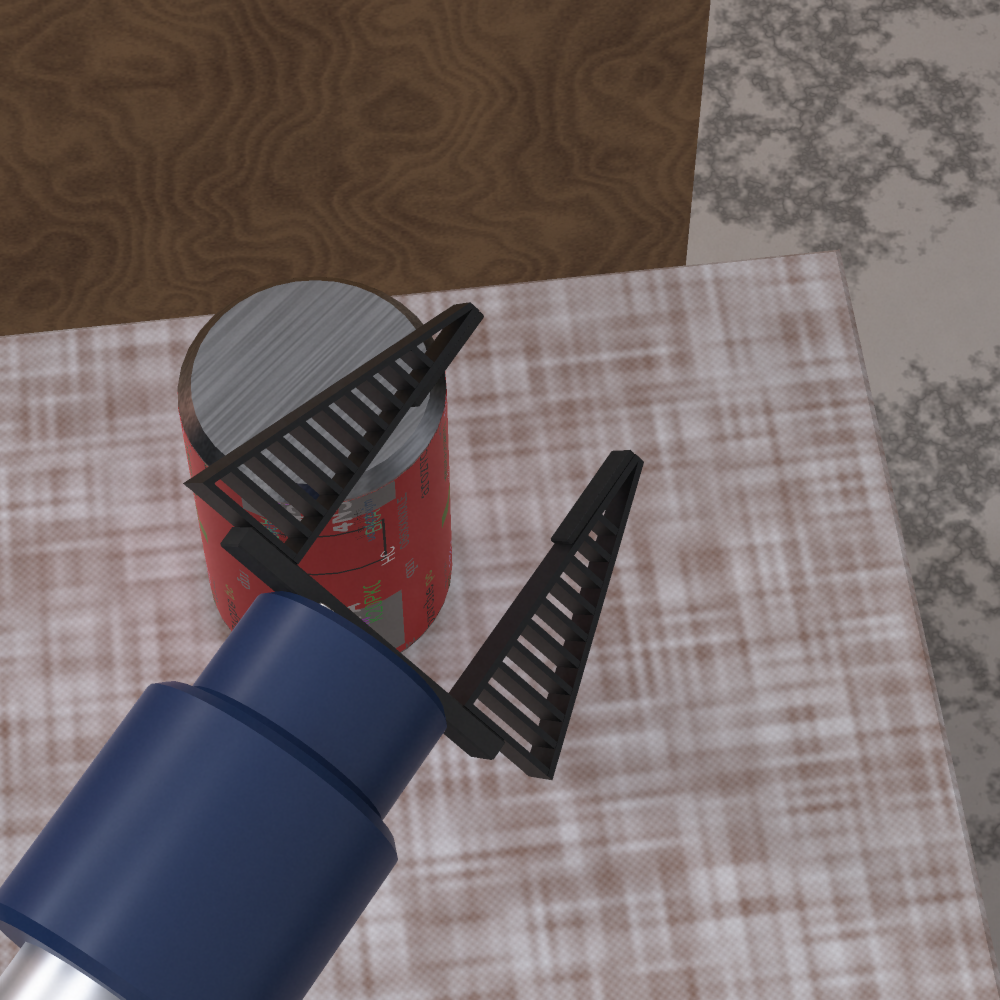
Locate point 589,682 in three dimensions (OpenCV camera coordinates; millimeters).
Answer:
(27, 55, 886)

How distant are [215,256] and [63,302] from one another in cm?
7.8

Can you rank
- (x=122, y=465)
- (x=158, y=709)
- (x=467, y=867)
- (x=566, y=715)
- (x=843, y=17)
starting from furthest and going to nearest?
(x=843, y=17)
(x=122, y=465)
(x=467, y=867)
(x=566, y=715)
(x=158, y=709)

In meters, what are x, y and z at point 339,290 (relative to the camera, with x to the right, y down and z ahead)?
(-0.045, -0.058, 0.824)

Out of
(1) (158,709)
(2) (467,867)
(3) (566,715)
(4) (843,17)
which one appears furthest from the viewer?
(4) (843,17)

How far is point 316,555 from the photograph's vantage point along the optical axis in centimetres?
81.9

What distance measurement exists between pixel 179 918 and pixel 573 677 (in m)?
0.130

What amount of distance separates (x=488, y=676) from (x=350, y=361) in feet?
0.407

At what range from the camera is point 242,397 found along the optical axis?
2.646ft

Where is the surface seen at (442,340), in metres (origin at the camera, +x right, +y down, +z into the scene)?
(-0.014, -0.039, 0.728)

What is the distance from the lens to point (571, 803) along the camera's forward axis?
86.6 cm

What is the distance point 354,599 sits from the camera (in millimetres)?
844

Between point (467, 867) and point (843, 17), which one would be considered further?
point (843, 17)

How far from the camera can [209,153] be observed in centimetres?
130.5

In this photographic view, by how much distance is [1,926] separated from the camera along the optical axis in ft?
2.263

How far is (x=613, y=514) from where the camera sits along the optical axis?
0.750 metres

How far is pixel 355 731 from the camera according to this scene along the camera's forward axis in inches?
27.03

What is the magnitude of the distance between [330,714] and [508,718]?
0.219 feet

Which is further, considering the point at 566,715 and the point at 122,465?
the point at 122,465

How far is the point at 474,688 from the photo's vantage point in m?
0.726

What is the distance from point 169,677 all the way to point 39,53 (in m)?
0.430

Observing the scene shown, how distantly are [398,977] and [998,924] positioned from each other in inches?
28.73
